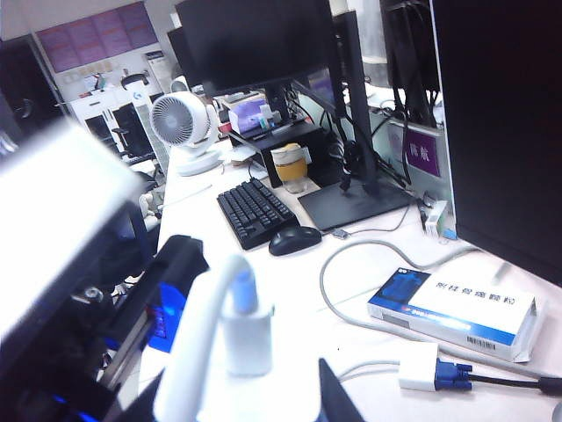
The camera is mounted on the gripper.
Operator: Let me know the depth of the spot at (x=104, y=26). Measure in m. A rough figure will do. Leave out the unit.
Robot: 5.7
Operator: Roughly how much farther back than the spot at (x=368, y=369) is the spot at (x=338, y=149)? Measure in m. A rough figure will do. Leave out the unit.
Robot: 0.7
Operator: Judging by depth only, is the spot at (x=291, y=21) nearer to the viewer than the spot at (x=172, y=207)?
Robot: Yes
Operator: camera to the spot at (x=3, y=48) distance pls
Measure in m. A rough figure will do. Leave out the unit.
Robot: 5.3
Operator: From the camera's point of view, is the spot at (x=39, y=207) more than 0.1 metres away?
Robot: No
